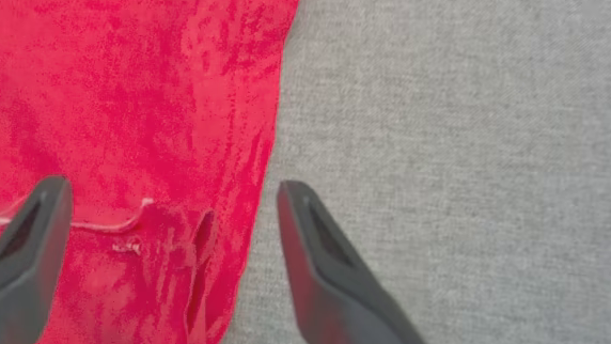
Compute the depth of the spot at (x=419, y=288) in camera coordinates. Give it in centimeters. ~18.3 centimetres
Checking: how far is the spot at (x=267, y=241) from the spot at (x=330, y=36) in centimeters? ~8.5 centimetres
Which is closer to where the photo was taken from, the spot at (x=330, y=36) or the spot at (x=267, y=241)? the spot at (x=267, y=241)
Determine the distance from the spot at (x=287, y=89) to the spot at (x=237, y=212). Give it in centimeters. ~5.2 centimetres
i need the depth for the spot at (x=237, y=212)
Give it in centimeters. ~18.1 centimetres
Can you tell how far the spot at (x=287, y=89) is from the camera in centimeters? ~20.1 centimetres
